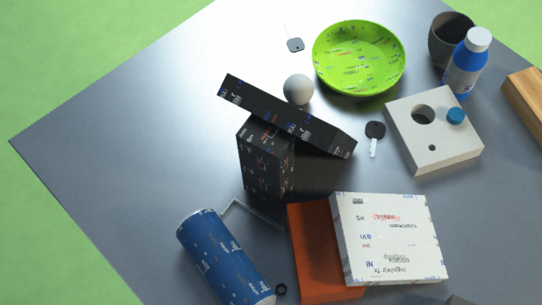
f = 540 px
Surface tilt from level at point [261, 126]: 0°
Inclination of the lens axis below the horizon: 61°
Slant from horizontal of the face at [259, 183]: 90°
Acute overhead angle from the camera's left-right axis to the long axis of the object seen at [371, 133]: 78°
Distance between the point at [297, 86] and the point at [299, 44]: 10.8 centimetres
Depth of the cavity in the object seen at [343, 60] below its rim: 2.2 centimetres
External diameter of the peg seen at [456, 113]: 2.2 centimetres
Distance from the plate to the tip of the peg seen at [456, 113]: 1.0 centimetres
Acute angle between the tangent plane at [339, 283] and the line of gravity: 90°
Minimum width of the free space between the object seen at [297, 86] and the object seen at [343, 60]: 1.4 centimetres
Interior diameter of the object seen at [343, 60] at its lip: 12.7 centimetres
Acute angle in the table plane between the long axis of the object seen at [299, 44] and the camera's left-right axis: 69°
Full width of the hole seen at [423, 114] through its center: 3.2 centimetres
